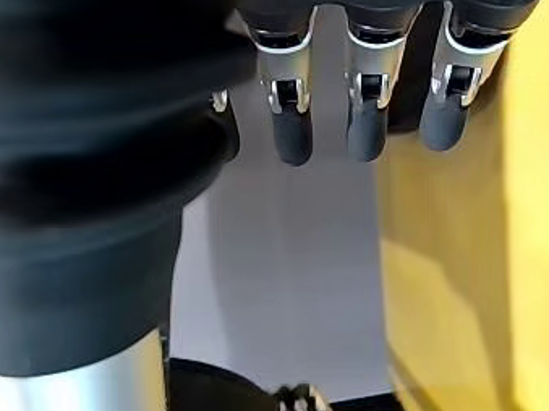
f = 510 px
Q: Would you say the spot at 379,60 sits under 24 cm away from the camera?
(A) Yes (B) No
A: (A)
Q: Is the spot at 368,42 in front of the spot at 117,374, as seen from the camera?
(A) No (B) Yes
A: (A)
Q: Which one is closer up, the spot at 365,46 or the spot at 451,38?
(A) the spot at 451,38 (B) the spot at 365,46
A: (A)
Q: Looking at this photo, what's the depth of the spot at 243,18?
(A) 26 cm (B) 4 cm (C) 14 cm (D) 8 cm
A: (C)
